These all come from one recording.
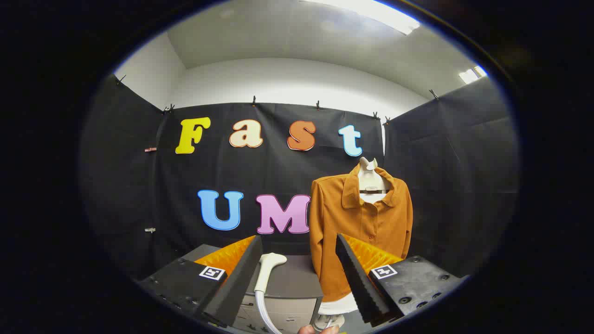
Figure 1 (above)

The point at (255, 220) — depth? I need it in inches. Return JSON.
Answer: {"value_in": 35.6}
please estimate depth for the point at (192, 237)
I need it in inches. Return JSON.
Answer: {"value_in": 30.3}
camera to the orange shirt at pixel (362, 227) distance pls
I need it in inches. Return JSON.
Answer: {"value_in": 18.2}
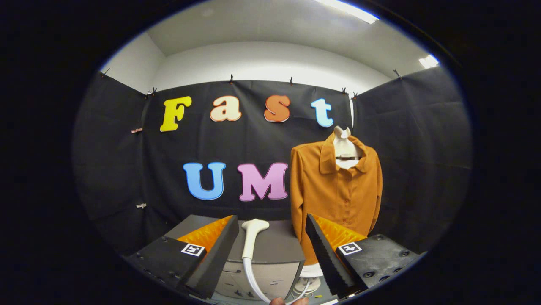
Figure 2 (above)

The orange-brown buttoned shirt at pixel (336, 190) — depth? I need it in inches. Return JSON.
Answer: {"value_in": 18.6}
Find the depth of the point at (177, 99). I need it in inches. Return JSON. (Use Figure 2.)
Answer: {"value_in": 31.5}
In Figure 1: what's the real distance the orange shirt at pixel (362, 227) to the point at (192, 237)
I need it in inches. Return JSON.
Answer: {"value_in": 41.9}
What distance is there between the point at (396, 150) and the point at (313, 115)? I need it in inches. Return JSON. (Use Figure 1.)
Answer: {"value_in": 30.0}
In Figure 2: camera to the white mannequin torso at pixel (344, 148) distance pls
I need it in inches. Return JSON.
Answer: {"value_in": 19.5}
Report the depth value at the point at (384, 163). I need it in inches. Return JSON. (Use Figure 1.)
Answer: {"value_in": 47.8}
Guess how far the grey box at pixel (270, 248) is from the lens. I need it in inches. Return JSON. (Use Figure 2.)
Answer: {"value_in": 15.0}
